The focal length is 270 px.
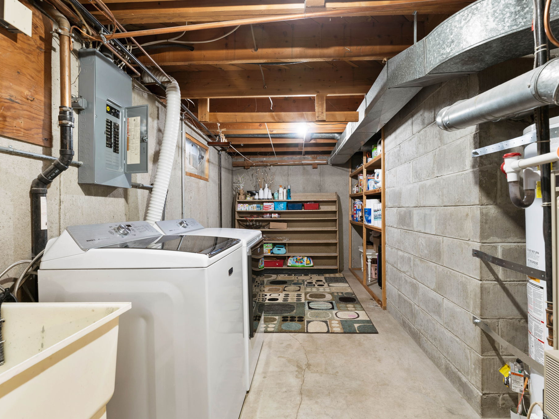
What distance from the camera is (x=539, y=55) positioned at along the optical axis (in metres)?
1.03

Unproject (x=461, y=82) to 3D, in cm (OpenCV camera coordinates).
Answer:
(114, -79, 165)

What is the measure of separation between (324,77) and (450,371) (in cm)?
254

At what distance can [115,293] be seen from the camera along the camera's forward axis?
47.9 inches

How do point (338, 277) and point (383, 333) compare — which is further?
point (338, 277)

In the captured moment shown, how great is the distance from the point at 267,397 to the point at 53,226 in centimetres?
161

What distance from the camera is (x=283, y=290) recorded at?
12.8ft

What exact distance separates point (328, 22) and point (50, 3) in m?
1.59

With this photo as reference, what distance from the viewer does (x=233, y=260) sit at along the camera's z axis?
5.11 ft

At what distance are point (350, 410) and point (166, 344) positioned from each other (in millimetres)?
1204

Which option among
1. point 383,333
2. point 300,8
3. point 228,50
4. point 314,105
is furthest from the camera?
point 314,105

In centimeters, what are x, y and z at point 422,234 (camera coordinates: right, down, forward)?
(119, 21, 219)

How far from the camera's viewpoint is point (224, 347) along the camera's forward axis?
4.49ft

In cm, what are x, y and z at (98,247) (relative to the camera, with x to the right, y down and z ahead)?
(-85, 18, 132)

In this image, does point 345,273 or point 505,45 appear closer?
point 505,45

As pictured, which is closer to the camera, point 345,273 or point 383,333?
point 383,333

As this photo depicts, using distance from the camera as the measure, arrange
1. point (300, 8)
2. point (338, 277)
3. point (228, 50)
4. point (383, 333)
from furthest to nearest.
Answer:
1. point (338, 277)
2. point (383, 333)
3. point (228, 50)
4. point (300, 8)

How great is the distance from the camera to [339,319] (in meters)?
2.86

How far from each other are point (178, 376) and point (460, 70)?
2094 mm

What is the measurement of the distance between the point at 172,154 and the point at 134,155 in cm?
35

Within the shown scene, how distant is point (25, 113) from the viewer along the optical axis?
4.32 ft

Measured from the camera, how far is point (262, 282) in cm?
224

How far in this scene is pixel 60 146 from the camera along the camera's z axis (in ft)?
4.75
